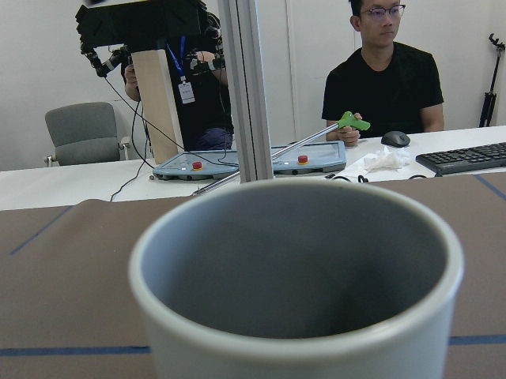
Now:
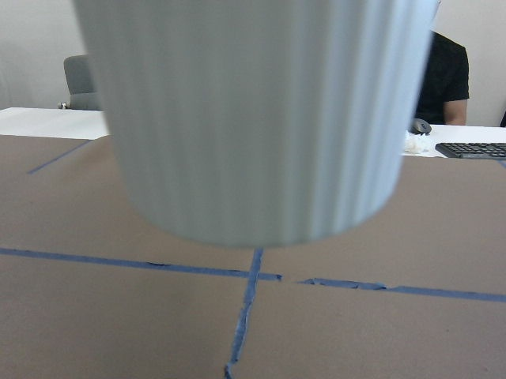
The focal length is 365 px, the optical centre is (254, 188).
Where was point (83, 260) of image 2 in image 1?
[66, 353]
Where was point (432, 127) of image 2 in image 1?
[411, 138]
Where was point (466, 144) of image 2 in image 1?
[445, 153]
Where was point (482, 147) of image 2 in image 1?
[461, 153]
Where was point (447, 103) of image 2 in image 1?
[422, 110]
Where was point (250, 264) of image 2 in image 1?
hidden
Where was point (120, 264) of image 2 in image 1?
[103, 353]
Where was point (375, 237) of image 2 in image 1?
hidden
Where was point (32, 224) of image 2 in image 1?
[14, 316]
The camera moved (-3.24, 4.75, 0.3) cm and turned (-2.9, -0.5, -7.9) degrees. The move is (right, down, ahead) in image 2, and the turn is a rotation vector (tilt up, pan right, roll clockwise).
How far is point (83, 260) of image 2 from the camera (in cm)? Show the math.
Same point in image 1: (66, 353)
Lens distortion: small
Without the rotation = (66, 353) rotated by (2.9, 0.5, 7.9) degrees = (54, 304)
Disparity in y = 304 − 260 = 44 px
Pixels from centre = 304 − 188 = 116 px
Depth = (focal length × move down − pixels from centre × move ahead) ÷ disparity = (365 × 4.75 − 116 × 0.3) ÷ 44 = (1733.75 − 34.8) ÷ 44 = 1698.95 ÷ 44 = 38.6 cm
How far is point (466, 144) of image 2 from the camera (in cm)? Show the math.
Same point in image 1: (445, 153)
Lens distortion: small
Without the rotation = (445, 153) rotated by (2.9, 0.5, 7.9) degrees = (454, 161)
Disparity in y = 161 − 144 = 17 px
Pixels from centre = 161 − 188 = -27 px
Depth = (focal length × move down − pixels from centre × move ahead) ÷ disparity = (365 × 4.75 − (-27) × 0.3) ÷ 17 = (1733.75 − (-8.1)) ÷ 17 = 1741.85 ÷ 17 = 102.5 cm
